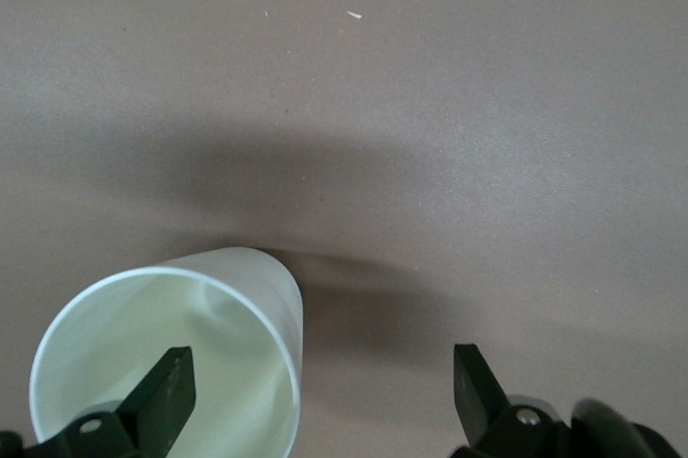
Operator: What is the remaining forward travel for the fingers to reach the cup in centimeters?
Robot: 2.5 cm
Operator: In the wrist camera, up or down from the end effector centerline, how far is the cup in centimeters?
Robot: up: 0.2 cm
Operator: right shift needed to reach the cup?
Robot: no
